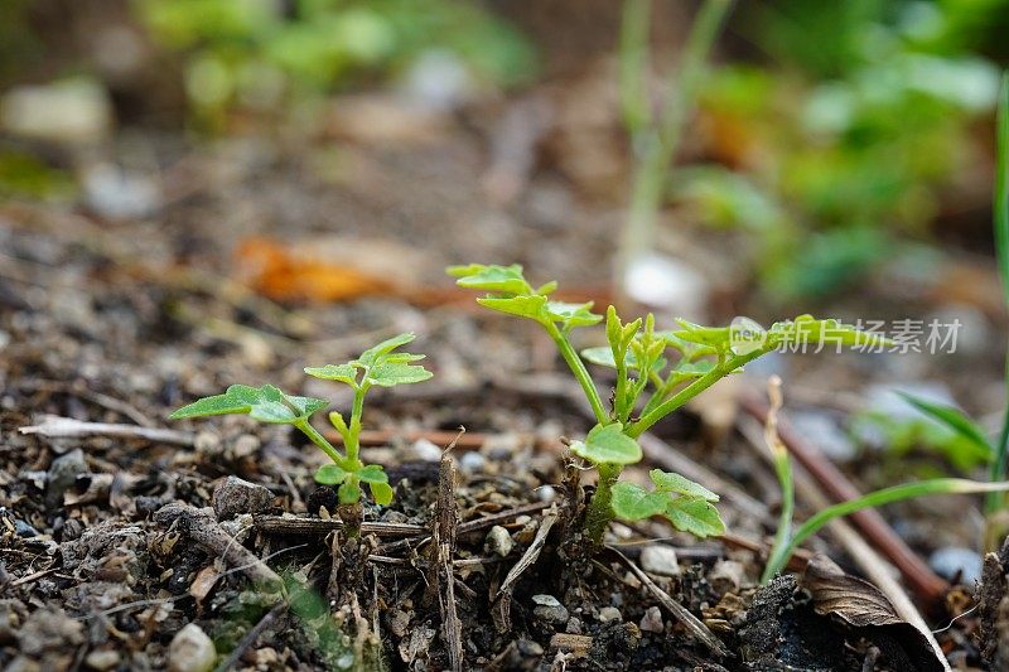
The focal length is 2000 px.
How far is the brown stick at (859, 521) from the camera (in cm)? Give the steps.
Endpoints: (747, 391), (943, 601)
Actual size ≈ 7.6 cm
Apparent size = sqrt((943 - 747)^2 + (601 - 391)^2) = 287 px
Distance = focal length * actual size / apparent size = 2000 * 7.6 / 287 = 53.0 cm
